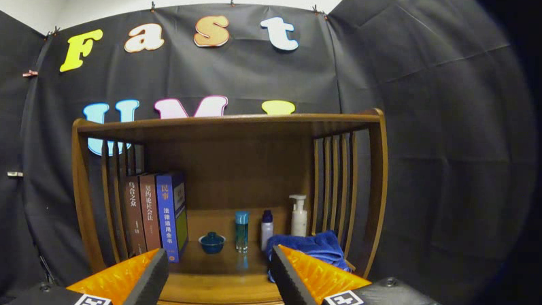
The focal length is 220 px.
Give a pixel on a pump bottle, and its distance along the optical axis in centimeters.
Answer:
(299, 216), 60.1 centimeters

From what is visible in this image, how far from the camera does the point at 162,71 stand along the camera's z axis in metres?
0.947

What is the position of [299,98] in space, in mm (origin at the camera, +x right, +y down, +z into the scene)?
(155, -313, 1110)

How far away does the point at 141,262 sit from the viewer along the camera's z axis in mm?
100

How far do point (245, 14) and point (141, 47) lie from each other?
25.96 inches

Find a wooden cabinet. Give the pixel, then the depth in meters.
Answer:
(226, 284), 0.387 meters

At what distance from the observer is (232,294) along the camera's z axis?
13.77 inches

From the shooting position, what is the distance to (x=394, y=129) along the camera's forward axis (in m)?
0.942

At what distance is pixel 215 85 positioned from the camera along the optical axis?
1007mm

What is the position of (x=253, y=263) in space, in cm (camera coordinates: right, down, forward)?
(-2.7, 31.8, 49.4)

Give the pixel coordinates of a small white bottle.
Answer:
(266, 229)

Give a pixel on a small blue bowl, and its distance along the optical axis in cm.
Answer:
(211,242), 52.4 cm

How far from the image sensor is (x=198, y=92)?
3.217 feet

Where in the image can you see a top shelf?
(226, 124)

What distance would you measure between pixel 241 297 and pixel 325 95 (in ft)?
3.619

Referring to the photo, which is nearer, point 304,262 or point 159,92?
point 304,262

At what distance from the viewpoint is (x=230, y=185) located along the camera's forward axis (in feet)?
2.161

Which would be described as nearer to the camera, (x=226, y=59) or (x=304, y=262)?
(x=304, y=262)

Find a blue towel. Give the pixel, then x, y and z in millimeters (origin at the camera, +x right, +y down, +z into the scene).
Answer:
(314, 247), at (108, 237, 450)

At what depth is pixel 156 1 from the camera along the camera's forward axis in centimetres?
101.7

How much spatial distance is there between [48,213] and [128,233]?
87.1 centimetres

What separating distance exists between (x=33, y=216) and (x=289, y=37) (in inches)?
75.13
